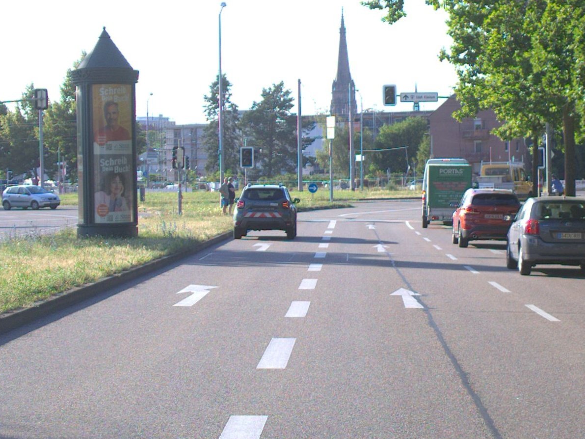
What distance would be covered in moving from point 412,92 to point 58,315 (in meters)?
58.3

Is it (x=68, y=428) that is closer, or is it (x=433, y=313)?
(x=68, y=428)

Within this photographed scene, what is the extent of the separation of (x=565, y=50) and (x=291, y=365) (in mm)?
28609

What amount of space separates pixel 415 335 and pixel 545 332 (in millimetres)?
1625

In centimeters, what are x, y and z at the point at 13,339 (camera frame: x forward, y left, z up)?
(1721, 285, -121)

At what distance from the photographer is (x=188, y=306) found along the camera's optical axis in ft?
72.8

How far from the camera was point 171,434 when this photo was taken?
34.5 feet

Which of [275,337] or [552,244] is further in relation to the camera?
[552,244]

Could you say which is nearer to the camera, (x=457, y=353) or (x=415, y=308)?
(x=457, y=353)

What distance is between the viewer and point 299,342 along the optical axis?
55.4 feet

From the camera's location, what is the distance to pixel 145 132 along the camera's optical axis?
4217 cm

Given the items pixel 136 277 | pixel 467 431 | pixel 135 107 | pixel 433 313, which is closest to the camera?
pixel 467 431

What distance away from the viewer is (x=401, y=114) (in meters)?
77.1

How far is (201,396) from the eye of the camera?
12522 millimetres

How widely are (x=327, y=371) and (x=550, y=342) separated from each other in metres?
3.58

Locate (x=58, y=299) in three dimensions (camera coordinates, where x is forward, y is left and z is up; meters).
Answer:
(20.83, 2.90, -0.98)

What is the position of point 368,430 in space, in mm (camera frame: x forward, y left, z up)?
(10819, -487, -1348)

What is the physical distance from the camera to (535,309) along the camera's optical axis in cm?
2213

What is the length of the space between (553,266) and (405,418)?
1986 centimetres

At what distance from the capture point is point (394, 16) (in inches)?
1389

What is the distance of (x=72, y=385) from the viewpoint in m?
13.1

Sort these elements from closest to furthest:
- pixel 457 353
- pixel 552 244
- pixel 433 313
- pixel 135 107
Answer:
1. pixel 457 353
2. pixel 433 313
3. pixel 552 244
4. pixel 135 107

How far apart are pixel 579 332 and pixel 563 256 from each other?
38.4 feet
